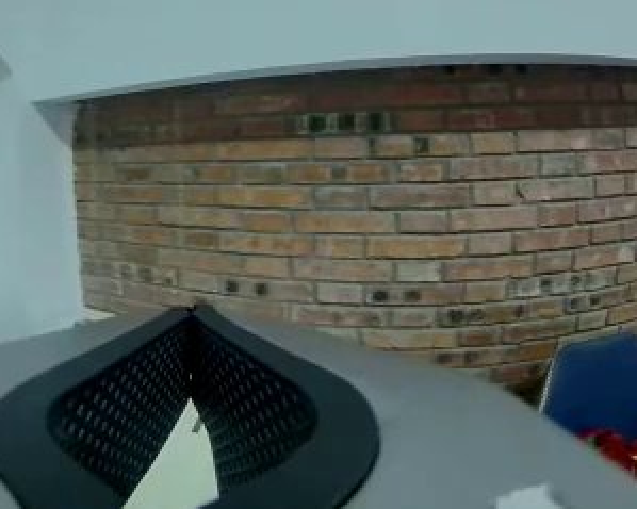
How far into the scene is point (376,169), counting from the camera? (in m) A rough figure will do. Approx. 0.75 m
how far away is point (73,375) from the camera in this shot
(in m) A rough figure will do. Approx. 0.06 m
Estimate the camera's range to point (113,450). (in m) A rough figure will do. Approx. 0.08 m
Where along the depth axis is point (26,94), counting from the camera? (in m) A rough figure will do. Approx. 0.53 m
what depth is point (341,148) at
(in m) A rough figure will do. Approx. 0.74 m
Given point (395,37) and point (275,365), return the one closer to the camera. Point (275,365)
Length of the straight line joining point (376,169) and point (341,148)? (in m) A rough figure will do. Approx. 0.09 m
